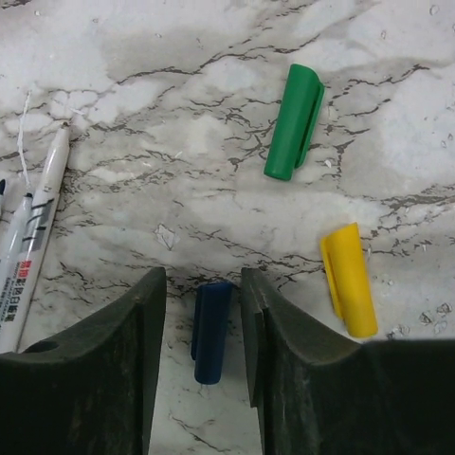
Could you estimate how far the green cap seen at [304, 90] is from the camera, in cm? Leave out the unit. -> 13.5
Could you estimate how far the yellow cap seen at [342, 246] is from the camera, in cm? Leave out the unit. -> 13.5
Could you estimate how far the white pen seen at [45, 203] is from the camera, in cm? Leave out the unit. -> 16.4
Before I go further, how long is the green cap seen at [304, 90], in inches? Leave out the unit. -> 1.6
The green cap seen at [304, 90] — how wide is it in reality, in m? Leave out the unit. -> 0.014
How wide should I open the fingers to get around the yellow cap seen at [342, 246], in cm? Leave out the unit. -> 1.4
